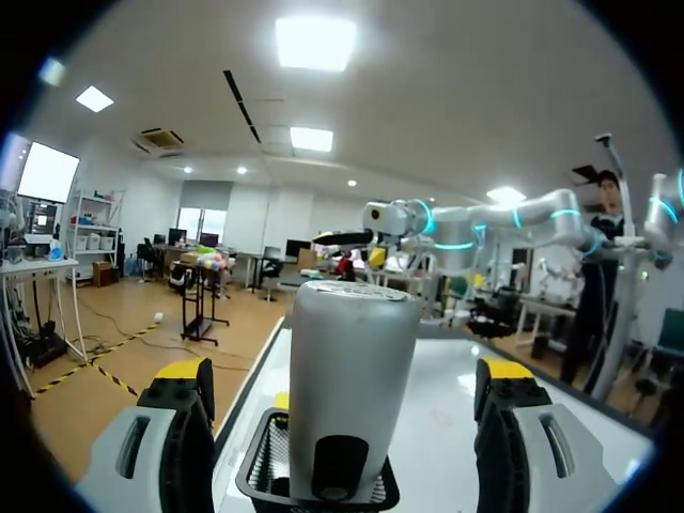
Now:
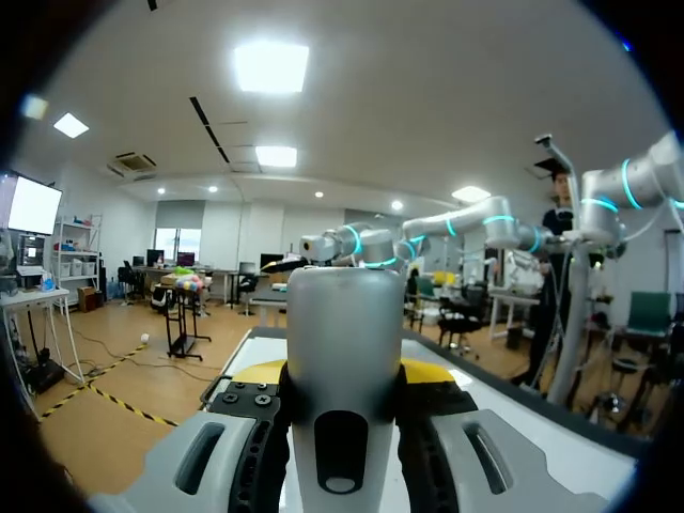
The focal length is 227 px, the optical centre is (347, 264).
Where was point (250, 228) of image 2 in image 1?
[278, 213]
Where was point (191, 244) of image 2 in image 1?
[216, 225]
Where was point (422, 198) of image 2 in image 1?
[456, 194]
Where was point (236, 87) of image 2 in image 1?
[275, 61]
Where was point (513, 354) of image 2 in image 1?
[538, 364]
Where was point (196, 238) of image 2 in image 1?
[220, 220]
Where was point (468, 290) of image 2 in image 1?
[499, 293]
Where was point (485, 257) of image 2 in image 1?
[513, 261]
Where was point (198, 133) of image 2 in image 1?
[229, 109]
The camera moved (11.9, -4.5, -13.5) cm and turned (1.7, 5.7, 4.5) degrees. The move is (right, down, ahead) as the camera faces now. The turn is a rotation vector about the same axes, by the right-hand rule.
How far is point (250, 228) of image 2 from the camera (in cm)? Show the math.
In image 1: (278, 213)
Lens distortion: too large to triangulate
Depth ≈ 469.6 cm
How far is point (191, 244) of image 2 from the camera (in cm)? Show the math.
In image 1: (216, 225)
Lens distortion: too large to triangulate
Depth ≈ 438.6 cm
